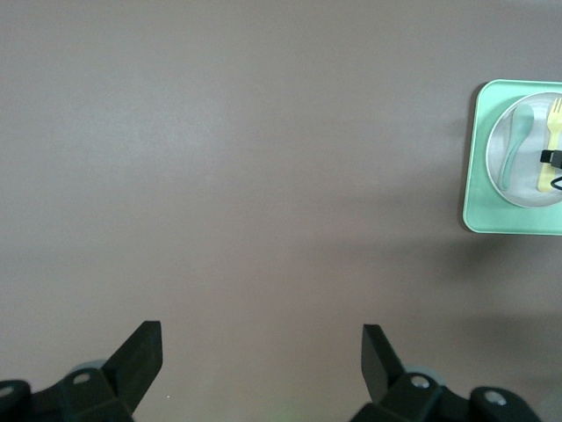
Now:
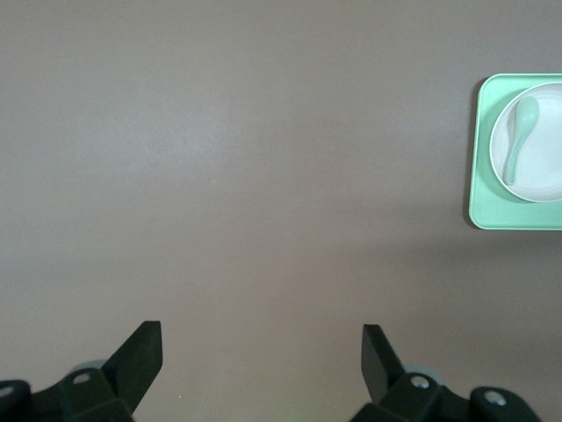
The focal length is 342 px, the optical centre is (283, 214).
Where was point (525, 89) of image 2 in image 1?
[523, 96]
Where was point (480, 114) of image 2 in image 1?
[478, 118]
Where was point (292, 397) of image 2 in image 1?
[283, 396]
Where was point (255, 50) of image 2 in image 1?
[256, 43]
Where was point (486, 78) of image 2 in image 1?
[484, 83]
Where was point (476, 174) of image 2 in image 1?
[471, 178]
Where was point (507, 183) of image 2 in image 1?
[501, 188]
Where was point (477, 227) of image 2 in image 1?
[470, 230]
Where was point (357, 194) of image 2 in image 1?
[355, 195]
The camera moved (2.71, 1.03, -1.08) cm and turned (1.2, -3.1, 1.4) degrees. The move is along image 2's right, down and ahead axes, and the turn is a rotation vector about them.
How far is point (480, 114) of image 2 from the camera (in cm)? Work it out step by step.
Match in image 1: (478, 118)
Lens distortion: small
Corrected for the turn = (478, 118) rotated by (-1.2, 3.1, -1.4) degrees = (500, 118)
Disparity in x = 500 − 480 = 20 px
Pixels from centre = 500 − 283 = 217 px
Depth = (focal length × move right − pixels from centre × move ahead) / disparity = (342 × 2.71 − 217 × (-1.08)) / 20 = (926.82 − (-234.36)) / 20 = 1161.18 / 20 = 58.1 cm
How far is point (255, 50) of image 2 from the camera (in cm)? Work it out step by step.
Match in image 1: (256, 43)
Lens distortion: small
Corrected for the turn = (256, 43) rotated by (-1.2, 3.1, -1.4) degrees = (271, 53)
Disparity in x = 271 − 255 = 16 px
Pixels from centre = 271 − 283 = -12 px
Depth = (focal length × move right − pixels from centre × move ahead) / disparity = (342 × 2.71 − (-12) × (-1.08)) / 16 = (926.82 − 12.96) / 16 = 913.86 / 16 = 57.1 cm
